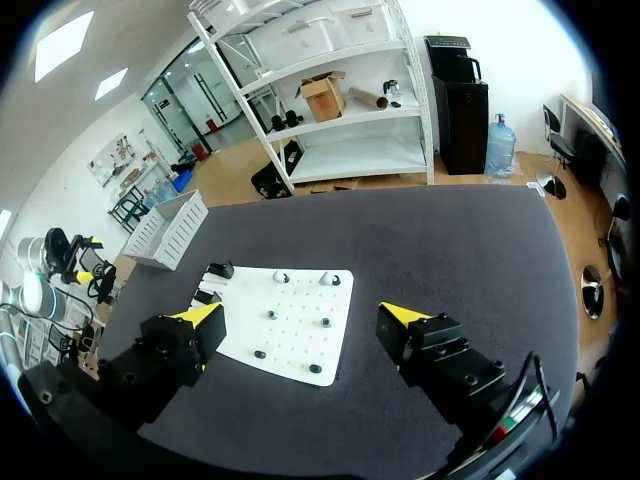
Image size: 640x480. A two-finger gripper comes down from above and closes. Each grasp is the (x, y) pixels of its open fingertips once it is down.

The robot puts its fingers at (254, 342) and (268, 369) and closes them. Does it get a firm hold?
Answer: Yes

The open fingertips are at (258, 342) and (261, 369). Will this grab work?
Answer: Yes

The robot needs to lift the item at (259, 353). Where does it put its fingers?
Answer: [[254, 345], [268, 365]]

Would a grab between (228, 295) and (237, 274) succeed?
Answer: No

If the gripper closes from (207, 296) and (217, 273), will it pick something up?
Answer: No

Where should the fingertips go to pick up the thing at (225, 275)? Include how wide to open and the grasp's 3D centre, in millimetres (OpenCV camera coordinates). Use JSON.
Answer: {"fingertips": [[217, 289], [231, 259]], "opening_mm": 67, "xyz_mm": [-159, 77, 378]}

